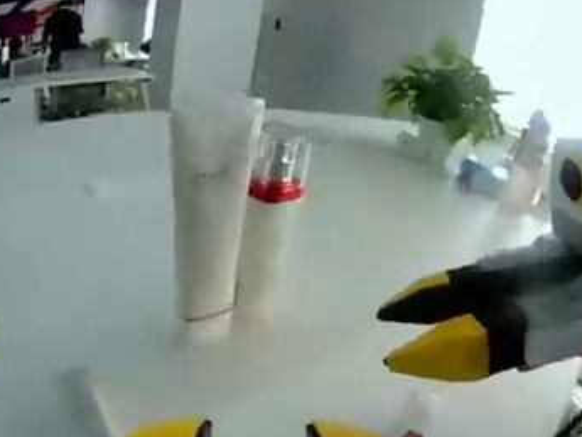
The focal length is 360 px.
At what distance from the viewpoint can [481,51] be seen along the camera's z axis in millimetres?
1957

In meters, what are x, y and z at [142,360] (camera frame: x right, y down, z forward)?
(-0.112, 0.106, 0.238)

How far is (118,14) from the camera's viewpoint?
3.922 metres

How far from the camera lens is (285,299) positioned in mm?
335

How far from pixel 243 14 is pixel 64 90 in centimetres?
157.2

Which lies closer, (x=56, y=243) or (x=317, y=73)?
(x=56, y=243)

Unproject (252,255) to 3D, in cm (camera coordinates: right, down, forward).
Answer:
(-2.9, 2.7, 26.1)

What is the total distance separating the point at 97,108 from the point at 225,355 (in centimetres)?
302.4

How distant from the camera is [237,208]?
22.3 cm

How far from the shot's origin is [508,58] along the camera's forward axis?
6.034 feet

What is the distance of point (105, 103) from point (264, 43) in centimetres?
159.4

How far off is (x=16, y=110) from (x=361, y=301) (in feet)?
7.359

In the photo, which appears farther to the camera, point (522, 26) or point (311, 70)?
point (311, 70)

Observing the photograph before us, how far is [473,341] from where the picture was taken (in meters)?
0.133

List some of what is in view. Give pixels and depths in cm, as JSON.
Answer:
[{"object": "tall white tube", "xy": [213, 216], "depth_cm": 21.3}, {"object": "white pump bottle", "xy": [269, 225], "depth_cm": 25.0}, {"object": "white bench", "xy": [44, 258], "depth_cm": 31.6}, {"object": "potted plant", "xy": [444, 98], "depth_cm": 89.0}]

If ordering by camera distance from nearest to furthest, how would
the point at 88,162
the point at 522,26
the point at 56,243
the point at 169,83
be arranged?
the point at 56,243 → the point at 88,162 → the point at 522,26 → the point at 169,83

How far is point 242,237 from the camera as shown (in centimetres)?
25.6

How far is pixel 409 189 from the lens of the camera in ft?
2.312
